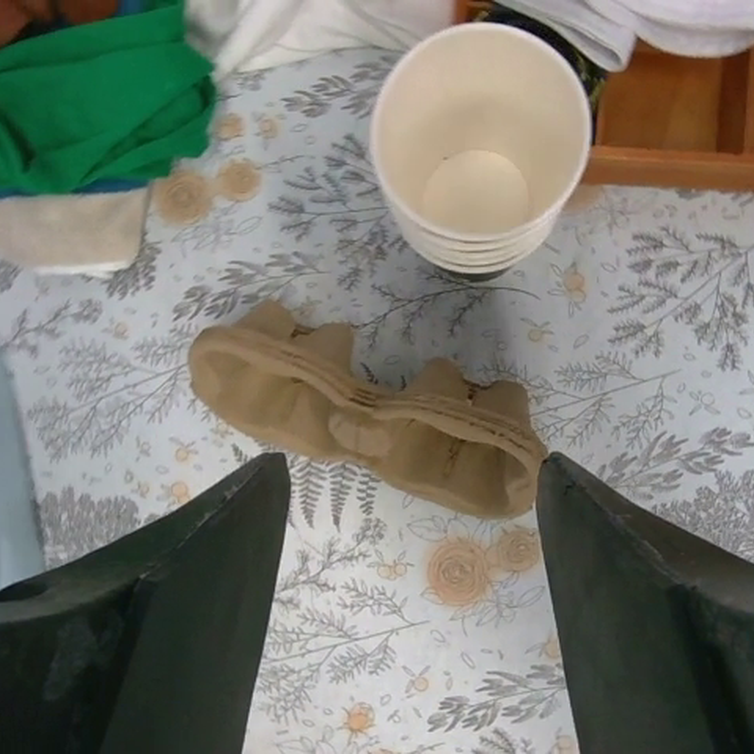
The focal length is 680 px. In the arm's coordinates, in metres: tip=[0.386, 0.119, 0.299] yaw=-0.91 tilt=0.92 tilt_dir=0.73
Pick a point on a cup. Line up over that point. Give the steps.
Cup: pixel (483, 113)
Spot straight below the gripper: (453, 436)
Gap right in the image ≈ 0.017 m
Gap up in the image ≈ 0.141 m
Image right, in the arm's axes = (cos(yaw), sin(yaw)) = (cos(-0.91), sin(-0.91)) = (0.614, -0.790)
Image up, in the arm's axes = (-sin(yaw), cos(yaw)) = (0.790, 0.614)
Move = gap right × image right + gap up × image up = 0.017 × (0.614, -0.790) + 0.141 × (0.790, 0.614) = (0.122, 0.073) m
New position = tip + move = (0.386, 0.119) + (0.122, 0.073) = (0.508, 0.192) m
Distance to move = √(0.122² + 0.073²) = 0.142 m
Lined up to begin with (within 0.02 m)? 0.142 ≥ 0.02, so no
